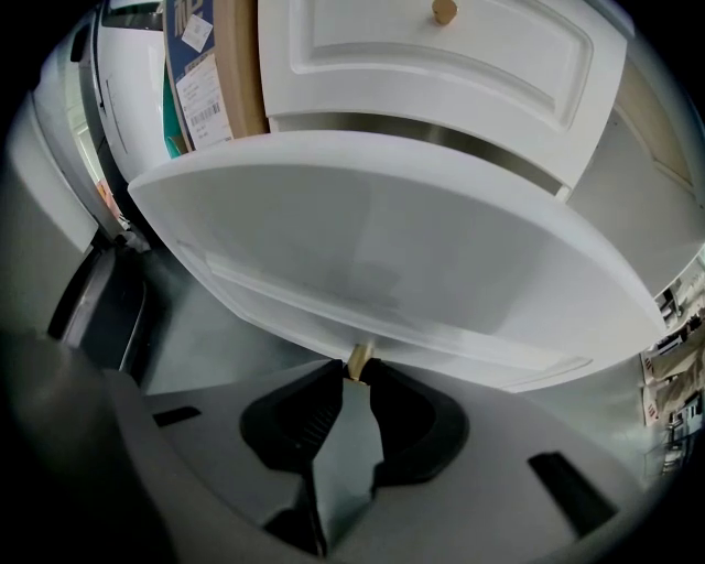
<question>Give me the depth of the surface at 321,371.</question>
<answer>The camera is 3.5 inches from the surface at 321,371.</answer>
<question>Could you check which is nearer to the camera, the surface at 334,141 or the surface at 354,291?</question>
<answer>Closer: the surface at 334,141</answer>
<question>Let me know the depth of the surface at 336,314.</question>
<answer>Depth: 4.0 inches.</answer>
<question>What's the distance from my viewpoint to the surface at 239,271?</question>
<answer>I'd say 3.9 inches.</answer>
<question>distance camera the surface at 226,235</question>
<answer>3.2 inches or so.</answer>
